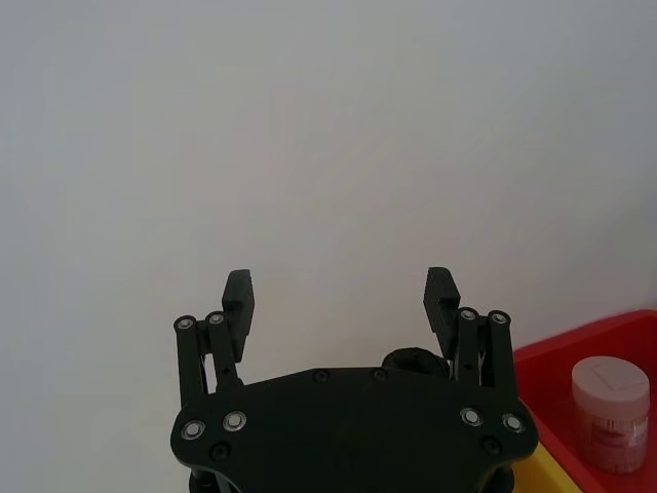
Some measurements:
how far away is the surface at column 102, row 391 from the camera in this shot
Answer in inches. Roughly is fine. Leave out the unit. 12
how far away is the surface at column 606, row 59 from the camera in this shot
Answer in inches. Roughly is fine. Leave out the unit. 13
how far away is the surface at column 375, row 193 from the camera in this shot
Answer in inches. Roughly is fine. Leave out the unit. 12
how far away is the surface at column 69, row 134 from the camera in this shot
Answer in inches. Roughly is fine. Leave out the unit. 10
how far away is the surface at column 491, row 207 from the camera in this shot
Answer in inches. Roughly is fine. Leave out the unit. 13
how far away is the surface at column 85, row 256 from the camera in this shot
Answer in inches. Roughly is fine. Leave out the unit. 11
